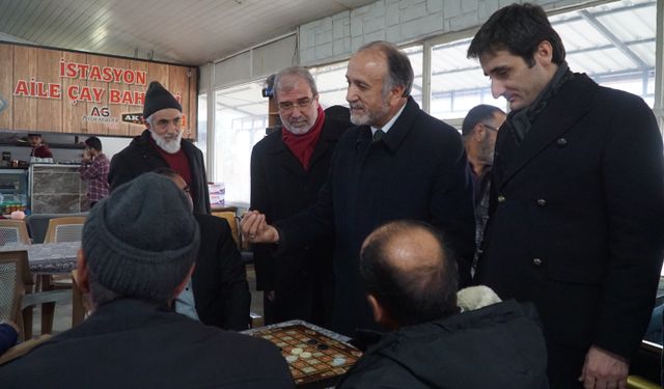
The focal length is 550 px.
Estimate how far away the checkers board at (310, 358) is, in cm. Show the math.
Edge pixels: (262, 327), (331, 388)
True size ≈ 28.5 cm
Size in pixels = √((331 − 262)² + (388 − 327)²) = 92 px
Distance from the camera = focal length × true size ÷ size in pixels = 550 × 28.5 ÷ 92 = 170.4 cm
